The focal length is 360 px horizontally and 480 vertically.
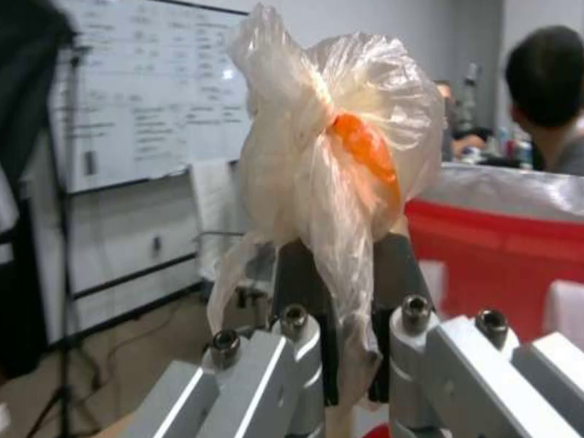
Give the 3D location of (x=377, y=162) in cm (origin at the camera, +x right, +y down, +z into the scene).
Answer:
(2.9, -1.4, 12.0)

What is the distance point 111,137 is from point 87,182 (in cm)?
24.0

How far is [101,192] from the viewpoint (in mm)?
2299

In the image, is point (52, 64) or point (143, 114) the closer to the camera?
point (52, 64)

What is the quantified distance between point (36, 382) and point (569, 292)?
8.207 ft

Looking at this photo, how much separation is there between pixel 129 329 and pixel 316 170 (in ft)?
8.799

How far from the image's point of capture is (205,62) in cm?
250.7

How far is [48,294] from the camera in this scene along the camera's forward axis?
2.216m

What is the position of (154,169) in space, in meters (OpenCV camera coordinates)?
(-0.893, -0.243, 2.358)

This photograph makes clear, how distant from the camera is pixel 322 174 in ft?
0.385

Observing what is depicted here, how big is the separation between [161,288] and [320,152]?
2.785 m

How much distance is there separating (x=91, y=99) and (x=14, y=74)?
1.264m

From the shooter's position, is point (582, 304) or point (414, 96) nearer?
point (414, 96)

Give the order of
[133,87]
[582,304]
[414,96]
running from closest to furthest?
[414,96], [582,304], [133,87]

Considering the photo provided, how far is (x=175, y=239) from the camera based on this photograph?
272.7 centimetres

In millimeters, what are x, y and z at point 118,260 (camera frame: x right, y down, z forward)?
(-1167, 209, 2460)

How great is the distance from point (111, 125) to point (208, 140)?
25.59 inches

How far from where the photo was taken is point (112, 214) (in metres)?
2.367

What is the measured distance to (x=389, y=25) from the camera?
3.908 meters

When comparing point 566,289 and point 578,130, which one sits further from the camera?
point 578,130

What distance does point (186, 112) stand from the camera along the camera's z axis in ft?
8.044

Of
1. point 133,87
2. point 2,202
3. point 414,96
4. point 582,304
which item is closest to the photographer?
point 414,96

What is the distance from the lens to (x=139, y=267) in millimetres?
2567
